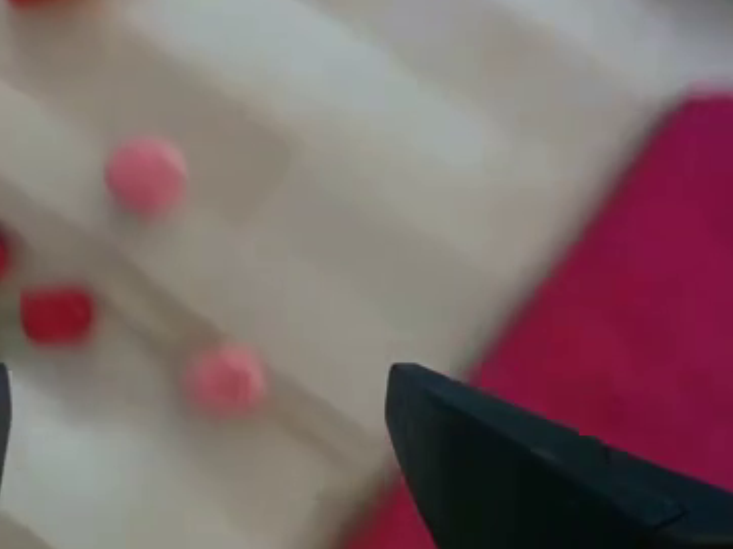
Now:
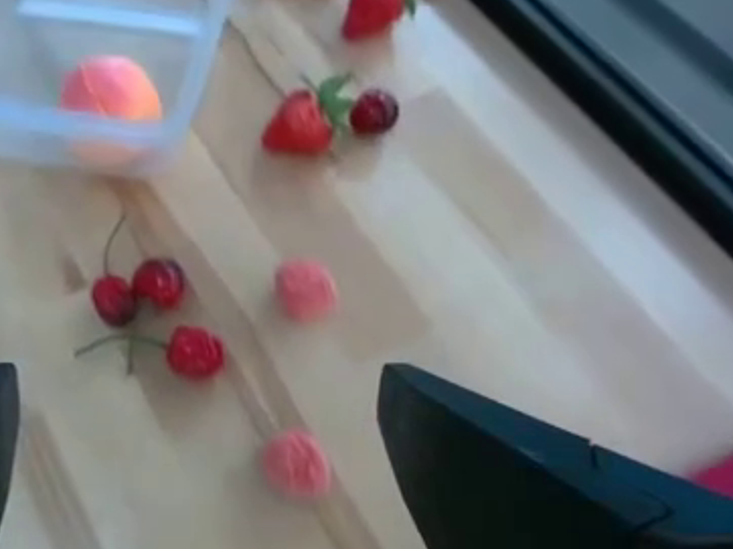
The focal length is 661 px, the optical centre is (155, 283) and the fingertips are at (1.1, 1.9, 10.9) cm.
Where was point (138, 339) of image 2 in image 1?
out of view
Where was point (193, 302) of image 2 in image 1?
[23, 250]
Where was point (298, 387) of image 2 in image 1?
[186, 287]
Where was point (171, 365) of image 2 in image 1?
[37, 340]
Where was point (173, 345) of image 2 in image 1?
[29, 320]
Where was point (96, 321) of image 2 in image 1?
out of view
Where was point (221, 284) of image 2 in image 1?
[45, 209]
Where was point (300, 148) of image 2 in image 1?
out of view
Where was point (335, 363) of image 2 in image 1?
[214, 238]
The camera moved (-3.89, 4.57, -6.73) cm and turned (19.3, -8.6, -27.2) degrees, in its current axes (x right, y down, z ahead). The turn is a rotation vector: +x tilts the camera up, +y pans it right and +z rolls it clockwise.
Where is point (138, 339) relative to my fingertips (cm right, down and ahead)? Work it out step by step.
Match in image 1: out of view, so can't triangulate
Depth by eye ≈ 30.6 cm
Right of the camera = (x - centre x) · depth / focal length = (138 - 155) · 30.6 / 661 = -0.8 cm
Down from the camera = (y - centre y) · depth / focal length = (339 - 283) · 30.6 / 661 = 2.6 cm
Offset = (right, down, depth) - fingertips = (-0.8, 2.6, 30.6) - (1.1, 1.9, 10.9) = (-1.9, 0.7, 19.7) cm
Between the fingers? no
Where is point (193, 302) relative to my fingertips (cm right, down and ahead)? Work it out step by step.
Match in image 1: (23, 250)
Lens distortion: small
With the camera's turn undone = (23, 250) rotated by (-19.3, 8.6, 27.2) degrees = (96, 433)
Shift in y = 433 - 302 = 131 px
Pixels from centre = 433 - 283 = 150 px
Depth = (focal length · move down - pixels from centre · move ahead) / shift = (661 · 4.57 - 150 · (-6.73)) / 131 = (3020.77 - (-1009.5)) / 131 = 4030.27 / 131 = 30.8 cm
Right of the camera = (x - centre x) · depth / focal length = (193 - 155) · 30.8 / 661 = 1.8 cm
Down from the camera = (y - centre y) · depth / focal length = (302 - 283) · 30.8 / 661 = 0.9 cm
Offset = (right, down, depth) - fingertips = (1.8, 0.9, 30.8) - (1.1, 1.9, 10.9) = (0.7, -1.0, 19.9) cm
Between the fingers? no
